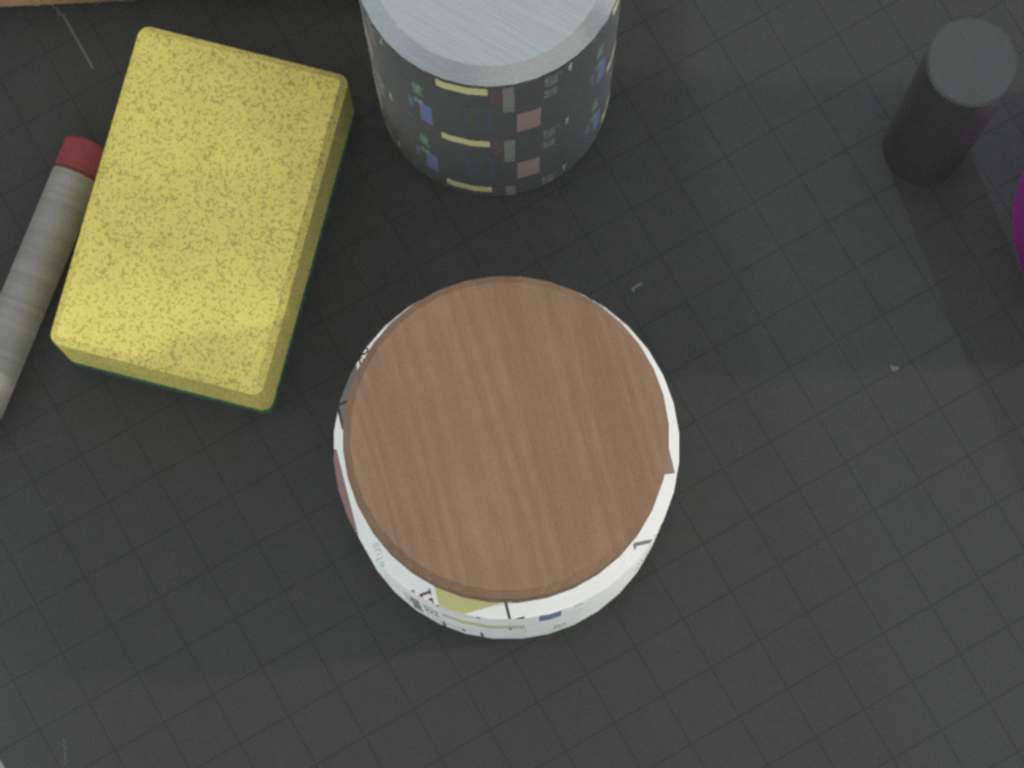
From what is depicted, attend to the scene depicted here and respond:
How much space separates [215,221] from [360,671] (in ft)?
0.427

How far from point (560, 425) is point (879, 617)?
136 millimetres

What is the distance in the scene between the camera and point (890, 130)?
75.3 cm

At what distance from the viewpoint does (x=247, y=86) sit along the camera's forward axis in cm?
73.6

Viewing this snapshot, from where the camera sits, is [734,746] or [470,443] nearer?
[470,443]

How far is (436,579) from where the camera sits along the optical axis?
65.8cm

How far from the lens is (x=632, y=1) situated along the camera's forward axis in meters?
0.778

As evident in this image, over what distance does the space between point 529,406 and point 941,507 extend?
0.149m

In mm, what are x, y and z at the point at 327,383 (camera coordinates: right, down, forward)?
(-52, 0, 760)

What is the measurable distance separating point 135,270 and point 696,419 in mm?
161

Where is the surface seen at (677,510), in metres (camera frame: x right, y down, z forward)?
(0.046, 0.035, 0.754)

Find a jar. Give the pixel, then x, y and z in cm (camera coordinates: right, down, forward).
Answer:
[506,455], at (-0.1, 1.7, 66.1)

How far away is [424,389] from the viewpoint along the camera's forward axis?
66.4 cm

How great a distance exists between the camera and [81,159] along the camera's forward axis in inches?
29.81

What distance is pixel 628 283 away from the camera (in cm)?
76.5

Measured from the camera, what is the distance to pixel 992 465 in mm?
756

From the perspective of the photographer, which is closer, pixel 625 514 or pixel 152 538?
pixel 625 514
